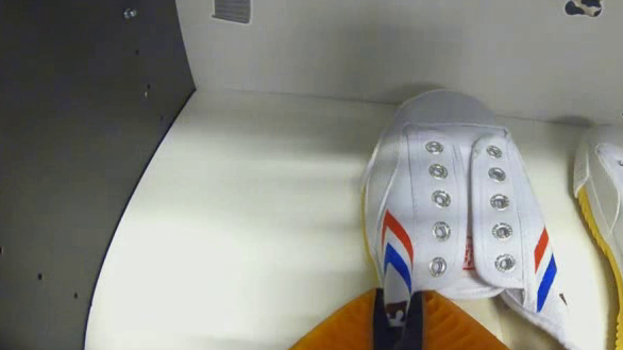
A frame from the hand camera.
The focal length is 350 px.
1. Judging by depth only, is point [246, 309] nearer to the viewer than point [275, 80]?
Yes
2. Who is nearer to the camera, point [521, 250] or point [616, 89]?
point [521, 250]
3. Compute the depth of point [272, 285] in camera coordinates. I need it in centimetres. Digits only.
18.4
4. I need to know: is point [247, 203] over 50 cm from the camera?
No
